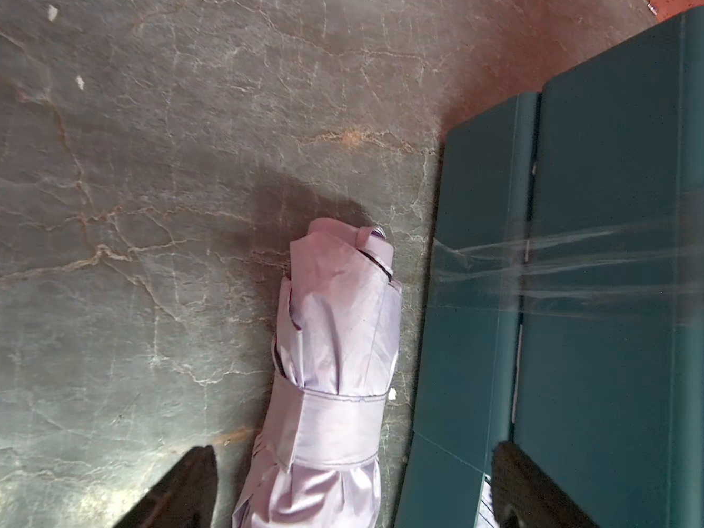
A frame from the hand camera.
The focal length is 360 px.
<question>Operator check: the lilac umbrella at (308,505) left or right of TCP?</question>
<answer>Left</answer>
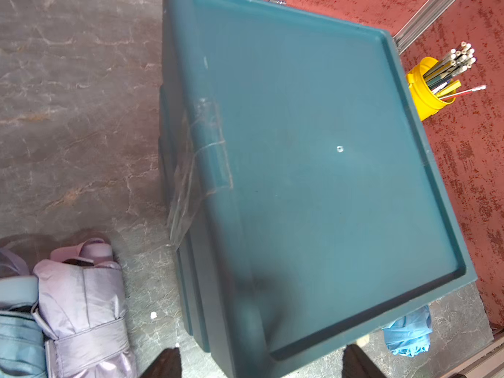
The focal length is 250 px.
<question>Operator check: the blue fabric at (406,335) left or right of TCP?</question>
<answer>Right</answer>
